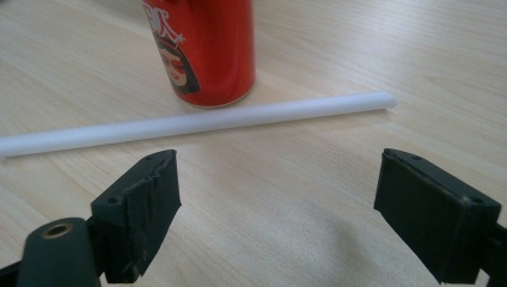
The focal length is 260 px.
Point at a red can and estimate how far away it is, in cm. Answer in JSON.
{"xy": [201, 28], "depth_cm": 12.3}
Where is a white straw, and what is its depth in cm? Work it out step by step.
Pixel: (67, 139)
Edges: (196, 113), (198, 132)
Apparent size = √((198 − 196)² + (132 − 113)²) = 19 px
Actual size ≈ 1.2 cm
Distance = focal length × actual size ÷ apparent size = 260 × 1.2 ÷ 19 = 16.4 cm
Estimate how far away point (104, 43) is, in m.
0.21
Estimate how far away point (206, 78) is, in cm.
14.6
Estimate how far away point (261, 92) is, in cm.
17.4
